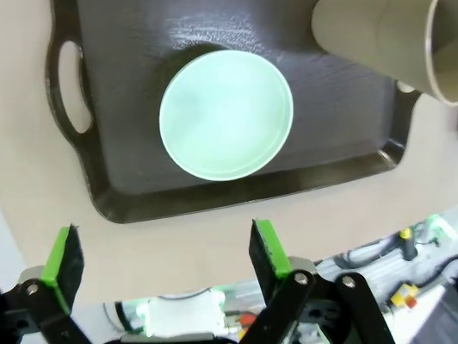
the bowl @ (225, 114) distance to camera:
28 cm
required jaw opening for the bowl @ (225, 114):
12 cm
